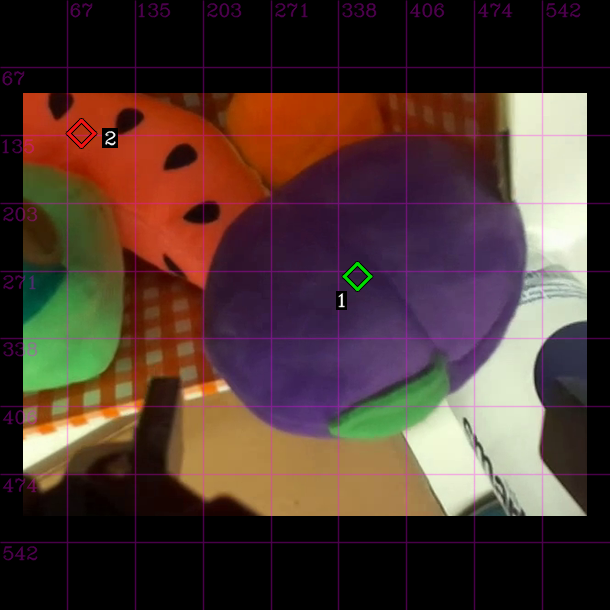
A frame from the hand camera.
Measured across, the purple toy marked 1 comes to 8 centimetres.
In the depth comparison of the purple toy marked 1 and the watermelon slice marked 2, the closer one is the purple toy.
